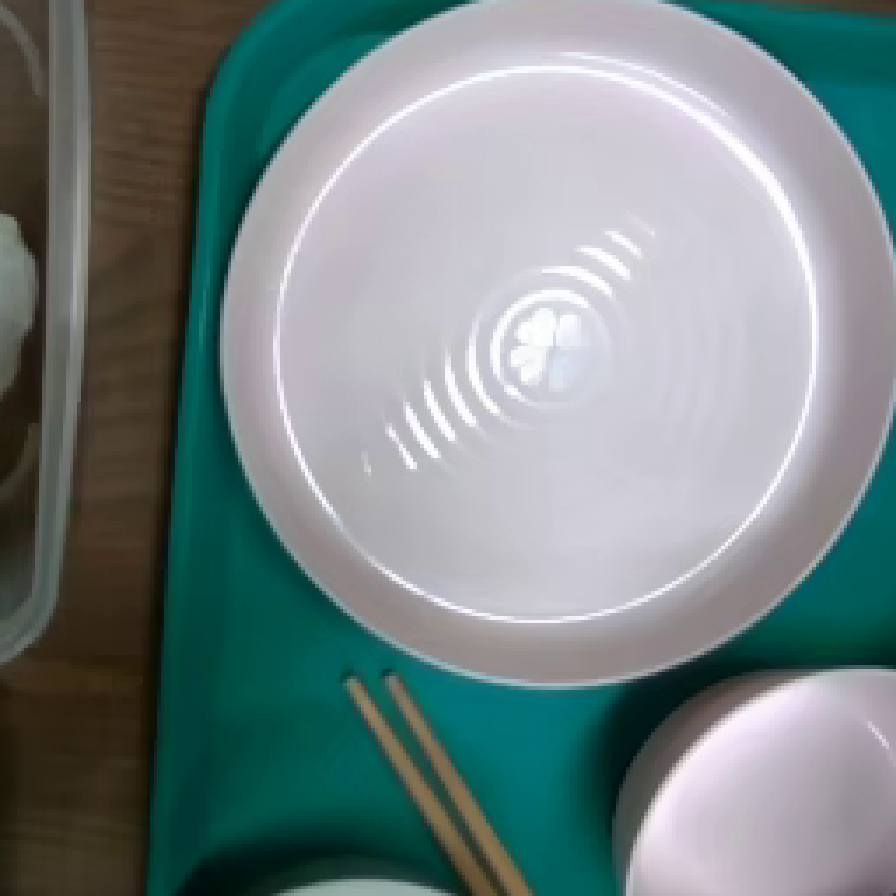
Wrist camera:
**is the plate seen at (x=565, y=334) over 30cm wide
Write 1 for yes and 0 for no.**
0

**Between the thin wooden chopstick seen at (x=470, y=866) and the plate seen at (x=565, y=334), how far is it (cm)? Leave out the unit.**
15.9

